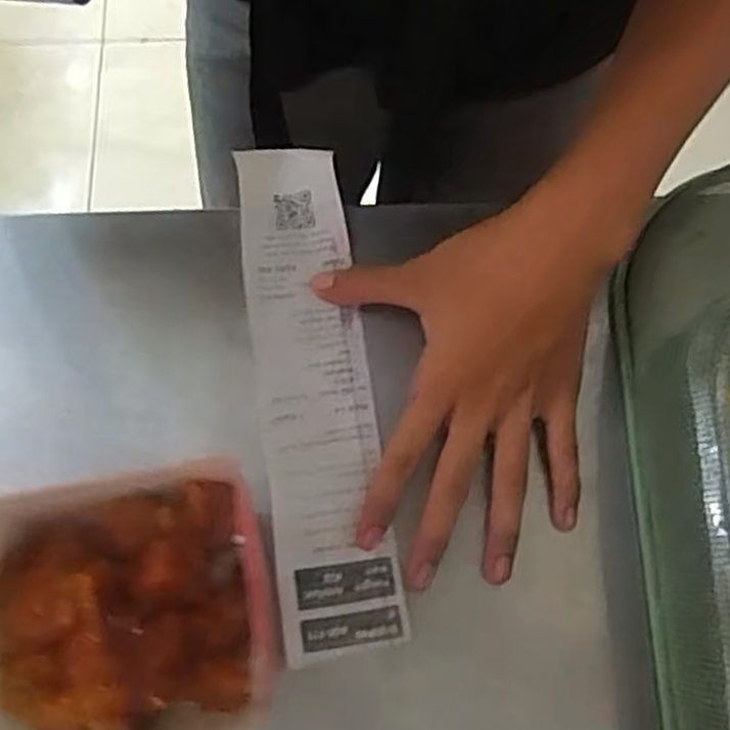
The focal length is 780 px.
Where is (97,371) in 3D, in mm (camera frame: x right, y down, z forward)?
(-134, 3, 390)

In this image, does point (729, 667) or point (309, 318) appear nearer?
point (729, 667)

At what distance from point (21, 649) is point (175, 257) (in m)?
0.203

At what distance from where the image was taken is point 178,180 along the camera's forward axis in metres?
1.333

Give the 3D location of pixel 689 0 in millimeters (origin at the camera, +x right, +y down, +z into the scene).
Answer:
(131, -147, 314)

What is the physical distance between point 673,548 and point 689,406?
63 millimetres

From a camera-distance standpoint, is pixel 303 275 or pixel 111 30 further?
pixel 111 30

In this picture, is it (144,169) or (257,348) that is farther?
(144,169)

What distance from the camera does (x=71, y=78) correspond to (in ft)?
4.360

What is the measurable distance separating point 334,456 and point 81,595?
0.463 ft

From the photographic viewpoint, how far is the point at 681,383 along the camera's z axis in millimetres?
350

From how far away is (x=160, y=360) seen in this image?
1.273ft

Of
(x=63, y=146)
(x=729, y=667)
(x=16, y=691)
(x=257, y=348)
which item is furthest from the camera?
(x=63, y=146)

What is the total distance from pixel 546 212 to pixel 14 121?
1238 mm

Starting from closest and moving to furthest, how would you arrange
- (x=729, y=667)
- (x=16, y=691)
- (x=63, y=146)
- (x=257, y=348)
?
(x=16, y=691)
(x=729, y=667)
(x=257, y=348)
(x=63, y=146)

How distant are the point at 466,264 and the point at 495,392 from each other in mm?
58

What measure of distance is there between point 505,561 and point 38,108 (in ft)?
4.129

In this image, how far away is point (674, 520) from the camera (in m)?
0.340

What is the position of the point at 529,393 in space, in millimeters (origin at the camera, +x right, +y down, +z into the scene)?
(73, 12, 346)

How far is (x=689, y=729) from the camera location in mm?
318

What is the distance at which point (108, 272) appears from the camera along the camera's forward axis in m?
0.400

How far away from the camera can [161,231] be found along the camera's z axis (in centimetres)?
40.3

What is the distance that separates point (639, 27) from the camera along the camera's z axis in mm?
322
